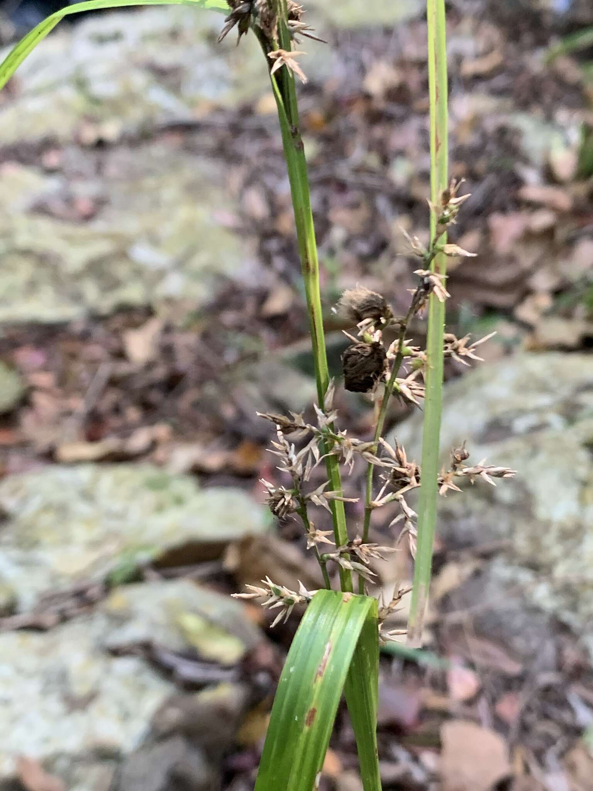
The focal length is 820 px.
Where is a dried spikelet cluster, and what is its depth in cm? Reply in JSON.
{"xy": [373, 452], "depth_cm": 19.1}
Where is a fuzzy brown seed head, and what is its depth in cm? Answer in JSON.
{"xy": [365, 306], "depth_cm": 18.8}
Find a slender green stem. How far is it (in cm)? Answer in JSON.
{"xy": [306, 262], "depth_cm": 18.8}
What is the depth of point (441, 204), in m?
0.173
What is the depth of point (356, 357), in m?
0.188
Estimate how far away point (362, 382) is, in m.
0.191
